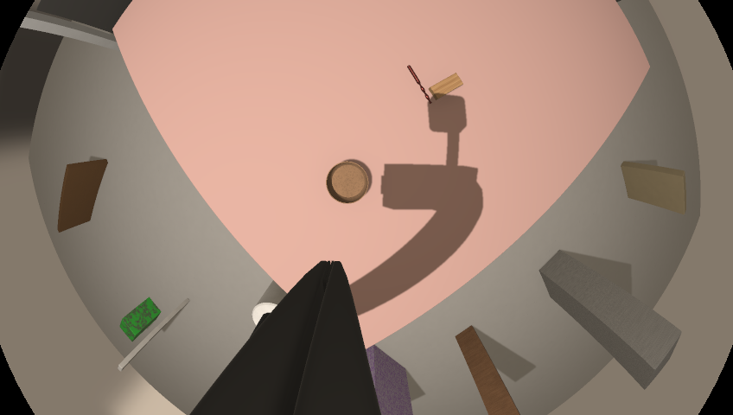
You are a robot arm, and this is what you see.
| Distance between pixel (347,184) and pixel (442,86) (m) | 0.21 |
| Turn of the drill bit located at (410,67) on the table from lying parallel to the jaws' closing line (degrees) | 60 |
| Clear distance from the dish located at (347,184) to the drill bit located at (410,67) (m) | 0.14 |
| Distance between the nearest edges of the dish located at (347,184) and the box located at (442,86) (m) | 0.15 |
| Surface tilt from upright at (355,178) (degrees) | 90 |
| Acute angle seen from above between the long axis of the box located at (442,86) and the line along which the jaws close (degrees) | 34 |
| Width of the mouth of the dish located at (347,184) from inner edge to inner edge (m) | 0.06 |
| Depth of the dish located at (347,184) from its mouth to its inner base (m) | 0.02 |
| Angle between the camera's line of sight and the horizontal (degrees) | 77 |
